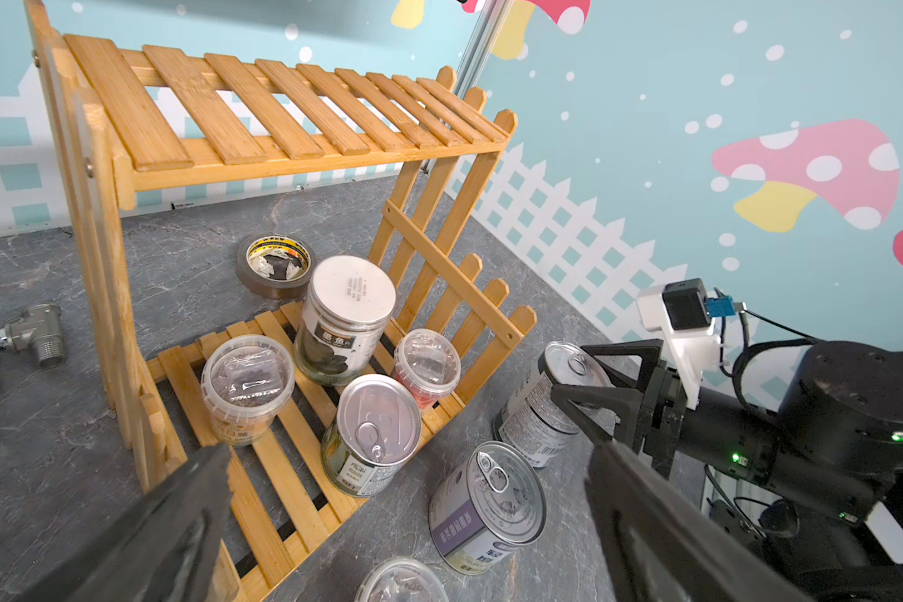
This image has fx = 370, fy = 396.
I'm wondering whether the white-lidded jar at [249, 373] is less wide than 4 cm. No
How long is the tin at [486, 505] in actual size (cm)? Roughly is fine. In real life, the tin at [486, 505] is about 11 cm long.
camera to the tin at [486, 505] distance pls
Report lengths in cm. Roughly is fine. Looking through the camera, the tin at [486, 505] is about 30 cm away.
Could you estimate how far the white-lidded jar at [249, 373] is from the camera (cm)? Roughly is fine. In camera coordinates, the white-lidded jar at [249, 373] has a depth of 30 cm.
need distance the tin at [486, 505] to the white-lidded jar at [249, 373]
Report lengths in cm. Roughly is fine. The tin at [486, 505] and the white-lidded jar at [249, 373] are 21 cm apart.
